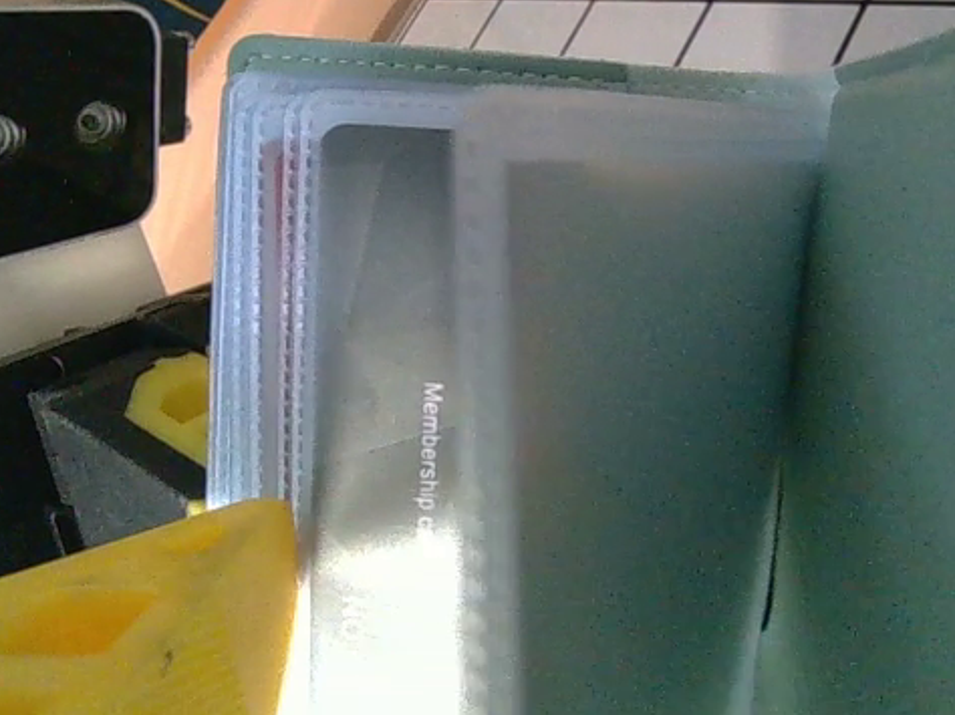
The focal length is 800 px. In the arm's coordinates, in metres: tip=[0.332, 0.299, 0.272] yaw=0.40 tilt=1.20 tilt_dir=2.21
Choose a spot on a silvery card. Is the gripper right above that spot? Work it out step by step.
Silvery card: pixel (379, 438)
Where the gripper would land: below the image
Offset right in the image: about -0.005 m
Offset up in the image: about 0.005 m
Image right, in the arm's axes = (cos(yaw), sin(yaw)) = (cos(0.40), sin(0.40)) = (0.921, 0.389)
Image up, in the arm's axes = (-sin(yaw), cos(yaw)) = (-0.389, 0.921)
Move = offset right * image right + offset up * image up = -0.005 * (0.921, 0.389) + 0.005 * (-0.389, 0.921) = (-0.007, 0.003) m
Target = tip + move = (0.332, 0.299) + (-0.007, 0.003) = (0.325, 0.302) m
Distance to move = sqrt((-0.007)^2 + 0.003^2) = 0.008 m
Lined up (within 0.02 m)? 0.008 < 0.02, so yes
